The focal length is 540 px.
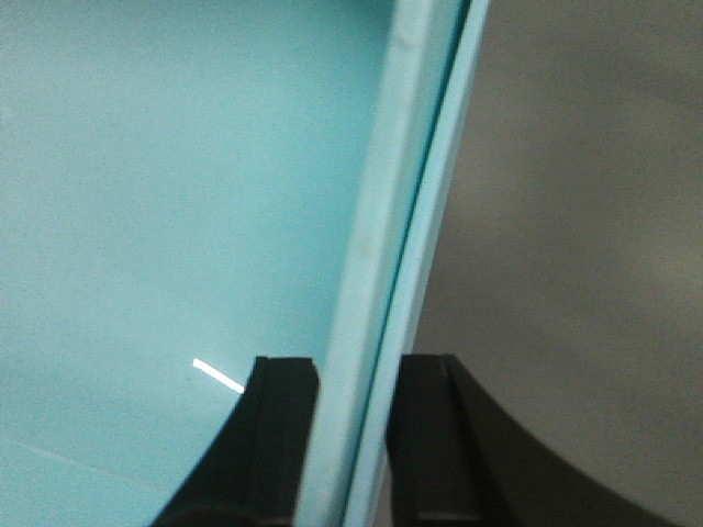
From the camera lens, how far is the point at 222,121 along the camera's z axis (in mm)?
198

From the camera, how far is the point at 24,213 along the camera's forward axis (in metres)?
0.209

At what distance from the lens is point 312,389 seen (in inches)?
3.84

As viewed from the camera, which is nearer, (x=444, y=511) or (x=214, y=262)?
(x=444, y=511)

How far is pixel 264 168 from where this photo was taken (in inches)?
7.96

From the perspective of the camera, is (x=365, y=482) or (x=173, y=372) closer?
(x=365, y=482)

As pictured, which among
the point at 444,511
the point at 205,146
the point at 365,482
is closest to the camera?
the point at 444,511

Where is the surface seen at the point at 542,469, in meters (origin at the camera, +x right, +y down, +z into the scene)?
(0.026, 0.030, 0.074)

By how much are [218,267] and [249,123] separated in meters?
0.055

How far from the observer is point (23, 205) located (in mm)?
208

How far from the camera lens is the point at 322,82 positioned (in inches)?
7.71

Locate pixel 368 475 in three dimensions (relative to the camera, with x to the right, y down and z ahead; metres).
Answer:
(0.003, 0.040, 0.096)

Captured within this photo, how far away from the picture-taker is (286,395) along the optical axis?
9.5 cm

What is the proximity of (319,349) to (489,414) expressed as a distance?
127 millimetres

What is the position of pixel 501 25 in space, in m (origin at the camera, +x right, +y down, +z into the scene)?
(0.126, -0.184, 0.456)

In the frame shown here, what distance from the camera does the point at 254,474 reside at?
0.249 ft

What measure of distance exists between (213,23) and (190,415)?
147mm

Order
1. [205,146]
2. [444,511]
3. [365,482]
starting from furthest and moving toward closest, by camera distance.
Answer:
[205,146] → [365,482] → [444,511]

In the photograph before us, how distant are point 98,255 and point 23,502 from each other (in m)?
0.101

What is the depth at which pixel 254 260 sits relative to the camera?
0.208m

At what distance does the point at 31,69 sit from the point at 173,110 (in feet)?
0.182

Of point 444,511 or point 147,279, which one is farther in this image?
point 147,279

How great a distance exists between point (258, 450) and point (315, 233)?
13.1 cm
